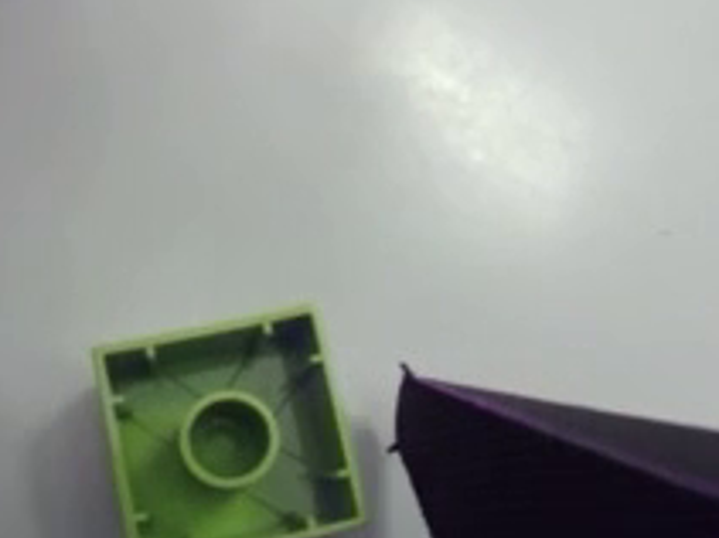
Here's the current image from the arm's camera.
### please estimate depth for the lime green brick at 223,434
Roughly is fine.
11 cm

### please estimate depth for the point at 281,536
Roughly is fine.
10 cm

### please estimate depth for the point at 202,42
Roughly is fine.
14 cm

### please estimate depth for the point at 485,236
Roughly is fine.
14 cm

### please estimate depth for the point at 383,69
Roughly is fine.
15 cm

